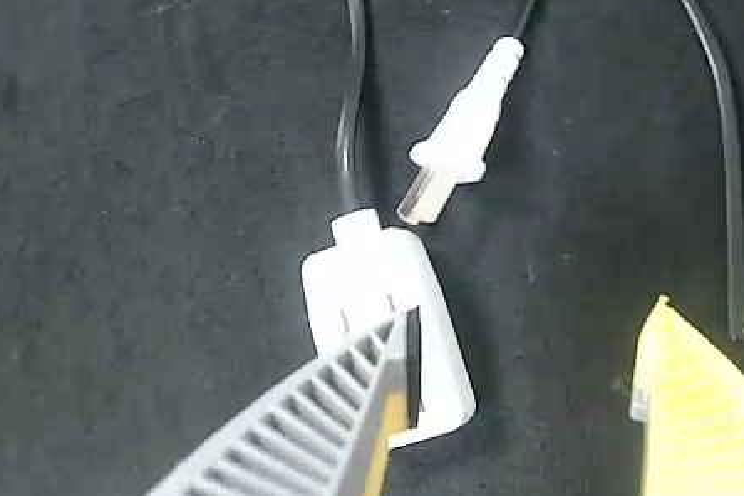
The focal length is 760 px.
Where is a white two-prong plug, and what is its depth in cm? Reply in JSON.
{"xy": [448, 156], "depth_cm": 18.2}
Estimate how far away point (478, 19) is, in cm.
20.5
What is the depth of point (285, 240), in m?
0.20
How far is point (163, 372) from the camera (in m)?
0.20
